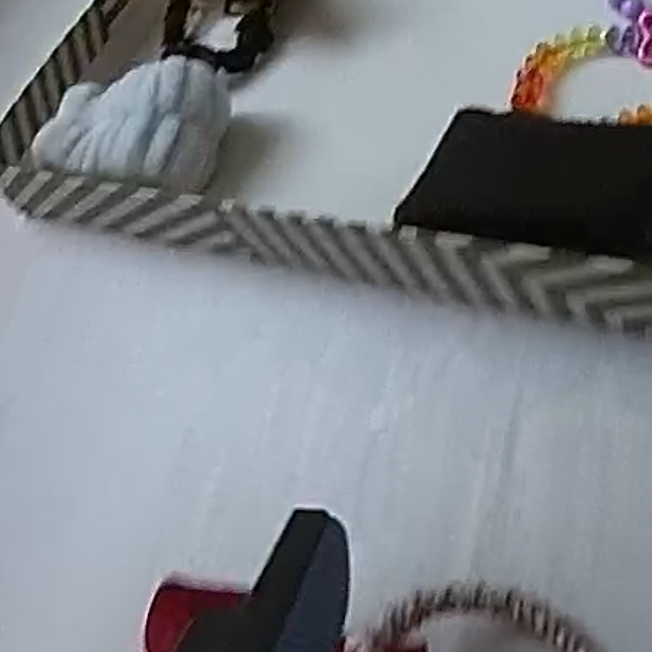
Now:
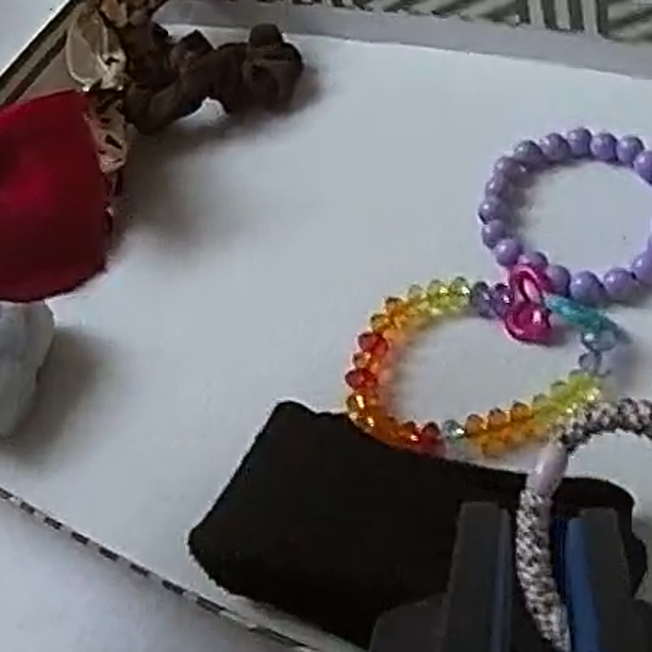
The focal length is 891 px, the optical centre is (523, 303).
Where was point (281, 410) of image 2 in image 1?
[462, 116]
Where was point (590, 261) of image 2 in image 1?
out of view
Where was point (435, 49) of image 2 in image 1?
out of view
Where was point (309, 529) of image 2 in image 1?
[504, 185]
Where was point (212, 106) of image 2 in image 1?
out of view
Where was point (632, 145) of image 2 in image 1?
out of view
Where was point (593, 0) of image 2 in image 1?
out of view
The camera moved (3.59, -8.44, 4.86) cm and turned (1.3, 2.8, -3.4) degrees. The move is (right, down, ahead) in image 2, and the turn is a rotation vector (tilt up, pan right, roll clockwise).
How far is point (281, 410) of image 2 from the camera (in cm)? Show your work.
Same point in image 1: (462, 116)
Lens distortion: too large to triangulate
Depth by eye ≈ 23.2 cm
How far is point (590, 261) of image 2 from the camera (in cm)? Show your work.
Same point in image 1: out of view, so can't triangulate
Depth by eye ≈ 27.4 cm
